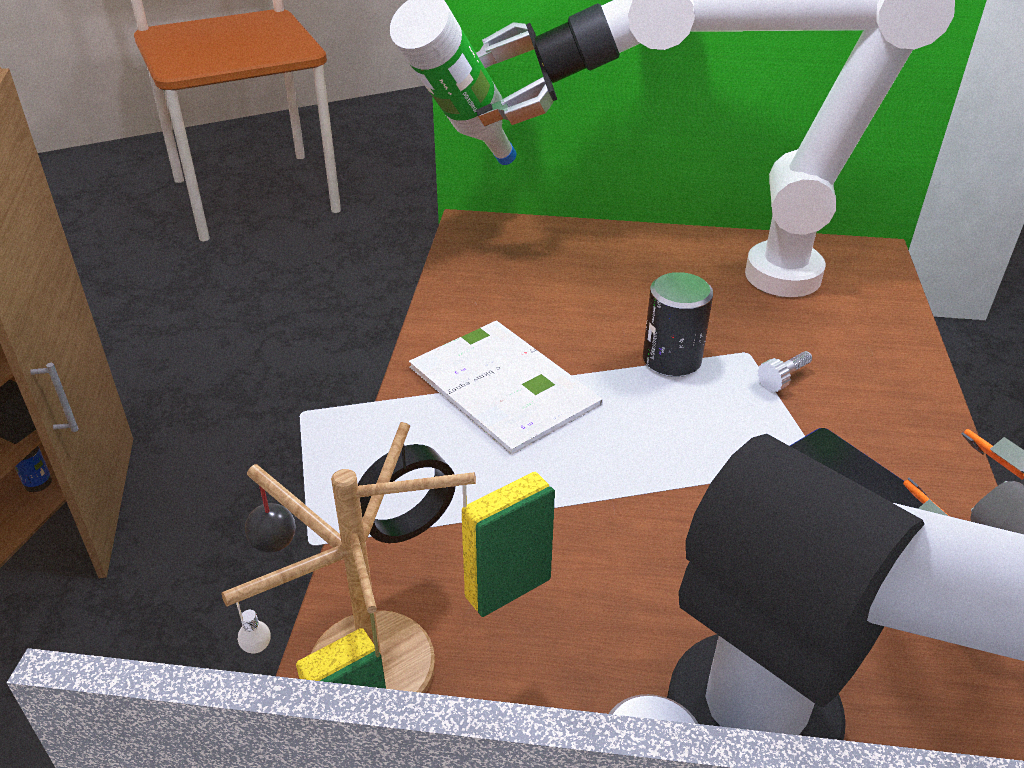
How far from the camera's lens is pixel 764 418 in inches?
43.86

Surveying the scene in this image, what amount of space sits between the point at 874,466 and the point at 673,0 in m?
0.596

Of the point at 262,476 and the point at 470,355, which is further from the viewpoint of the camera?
the point at 470,355

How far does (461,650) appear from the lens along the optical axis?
2.842 feet

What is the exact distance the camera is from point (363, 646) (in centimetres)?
70.8

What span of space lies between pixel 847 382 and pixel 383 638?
654mm

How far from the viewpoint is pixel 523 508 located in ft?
2.355

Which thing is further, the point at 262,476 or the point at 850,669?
the point at 262,476

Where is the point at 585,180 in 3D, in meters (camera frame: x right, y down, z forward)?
(0.111, -0.307, 1.436)

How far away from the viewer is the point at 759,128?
135.2 cm

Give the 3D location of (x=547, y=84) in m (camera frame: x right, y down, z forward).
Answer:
(0.045, -0.378, 1.202)

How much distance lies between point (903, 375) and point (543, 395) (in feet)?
1.480

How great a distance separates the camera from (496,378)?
1153mm

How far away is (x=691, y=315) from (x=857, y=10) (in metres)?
0.395

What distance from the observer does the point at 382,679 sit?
72.1 cm

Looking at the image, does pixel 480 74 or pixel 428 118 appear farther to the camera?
pixel 428 118

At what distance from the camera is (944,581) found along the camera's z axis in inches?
24.26
